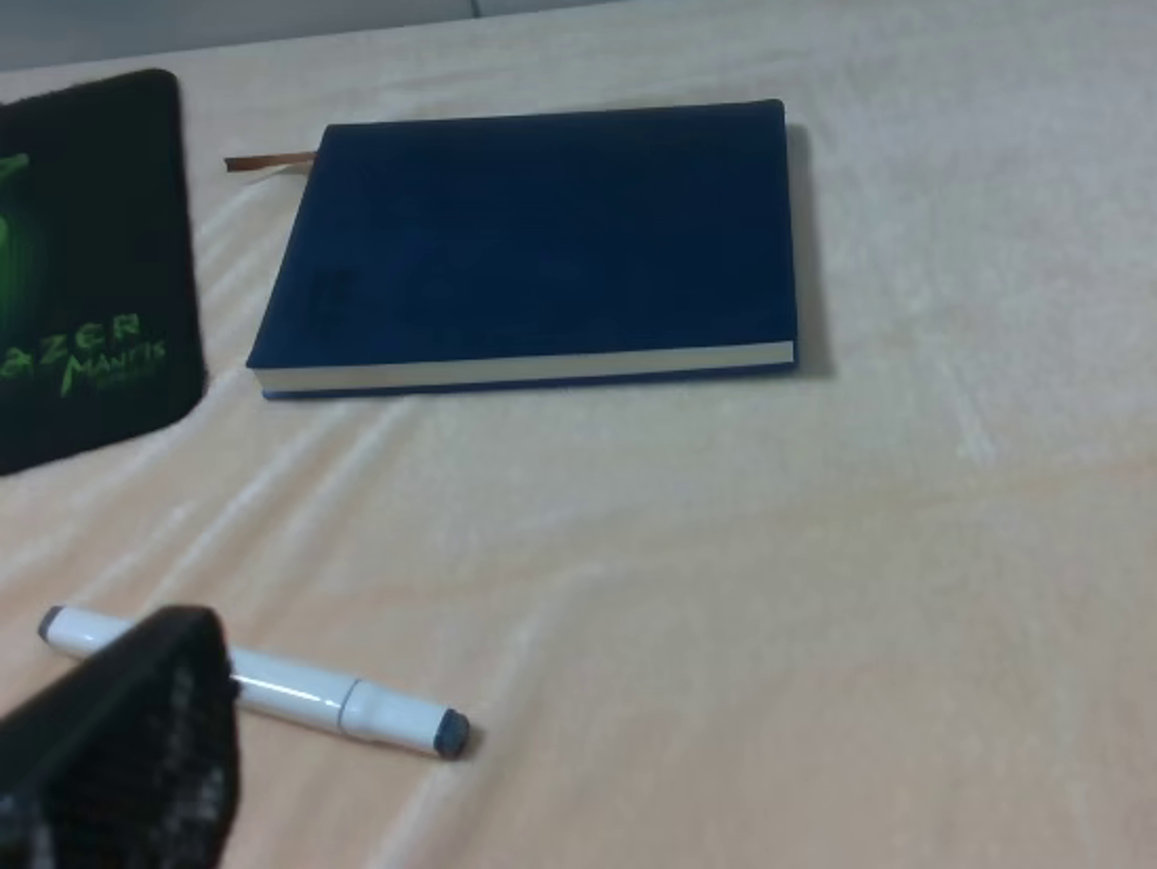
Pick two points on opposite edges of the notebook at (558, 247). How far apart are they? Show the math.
Actual size ≈ 20.8 cm
Endpoints: (283, 263), (789, 235)
Size in pixels = sqrt((789 - 283)^2 + (263 - 235)^2) = 507 px
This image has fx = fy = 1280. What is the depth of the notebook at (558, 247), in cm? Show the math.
Depth = focal length * actual size / size in pixels = 1280 * 20.8 / 507 = 52.5 cm
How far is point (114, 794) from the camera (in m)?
0.105
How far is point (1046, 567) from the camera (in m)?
0.419
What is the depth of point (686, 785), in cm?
37.7
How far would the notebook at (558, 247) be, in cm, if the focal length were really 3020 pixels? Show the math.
Depth = focal length * actual size / size in pixels = 3020 * 20.8 / 507 = 123.9 cm
